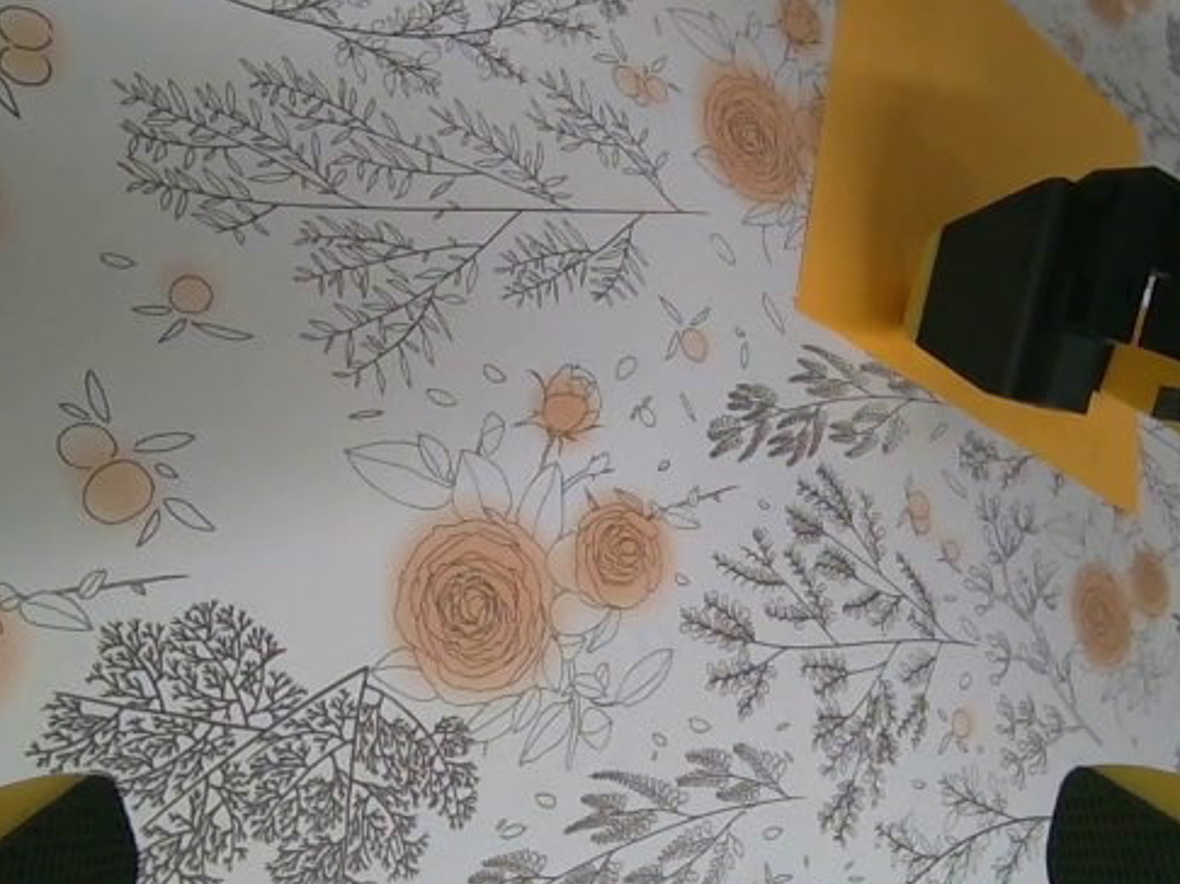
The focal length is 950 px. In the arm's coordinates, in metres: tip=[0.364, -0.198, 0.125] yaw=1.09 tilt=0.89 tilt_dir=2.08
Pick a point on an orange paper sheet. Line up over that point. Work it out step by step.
Orange paper sheet: pixel (952, 103)
Going straight down, the gripper lands at: (271, 768)
Error right in the image ≈ 0.240 m
Error up in the image ≈ 0.234 m
Image right, in the arm's axes = (cos(yaw), sin(yaw)) = (cos(1.09), sin(1.09)) = (0.462, 0.887)
Image up, in the arm's axes = (-sin(yaw), cos(yaw)) = (-0.887, 0.462)
Move = error right * image right + error up * image up = 0.240 * (0.462, 0.887) + 0.234 * (-0.887, 0.462) = (-0.097, 0.321) m
Target = tip + move = (0.364, -0.198) + (-0.097, 0.321) = (0.267, 0.123) m
Distance to move = sqrt((-0.097)^2 + 0.321^2) = 0.335 m
Lined up before moving (within 0.02 m)? 0.335 >= 0.02, so no
